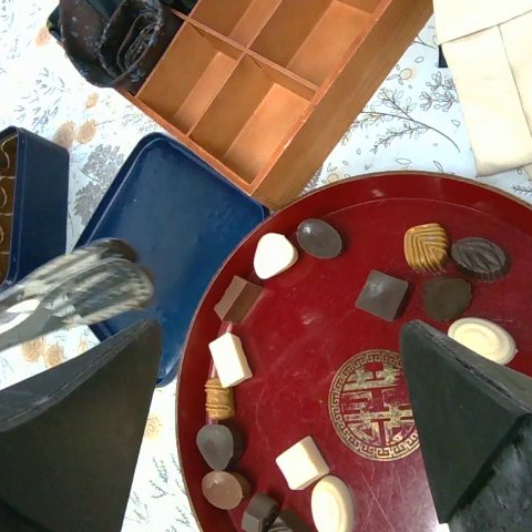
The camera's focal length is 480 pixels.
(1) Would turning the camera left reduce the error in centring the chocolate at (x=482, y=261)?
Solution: no
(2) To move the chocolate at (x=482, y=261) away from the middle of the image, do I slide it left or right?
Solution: right
